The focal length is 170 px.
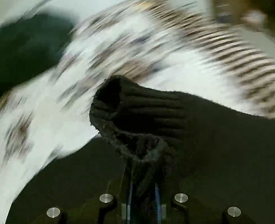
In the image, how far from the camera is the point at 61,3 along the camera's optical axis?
137.4cm

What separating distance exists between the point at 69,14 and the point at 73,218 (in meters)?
1.890

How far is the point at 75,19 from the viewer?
5.027ft

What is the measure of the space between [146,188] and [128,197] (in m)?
0.019

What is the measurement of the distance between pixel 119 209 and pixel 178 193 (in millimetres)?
30

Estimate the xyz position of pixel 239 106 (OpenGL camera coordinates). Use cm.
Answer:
(21.1, 1.3, -31.3)

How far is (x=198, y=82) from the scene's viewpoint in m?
0.395

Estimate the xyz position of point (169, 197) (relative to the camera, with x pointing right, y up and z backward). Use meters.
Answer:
(0.015, -0.042, -0.077)

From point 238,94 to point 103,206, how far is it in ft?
1.198

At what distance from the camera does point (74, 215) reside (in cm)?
6.6

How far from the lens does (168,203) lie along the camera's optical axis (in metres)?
0.073

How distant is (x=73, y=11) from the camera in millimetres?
1467

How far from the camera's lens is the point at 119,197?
0.255 ft

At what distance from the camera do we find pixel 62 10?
142.6 cm
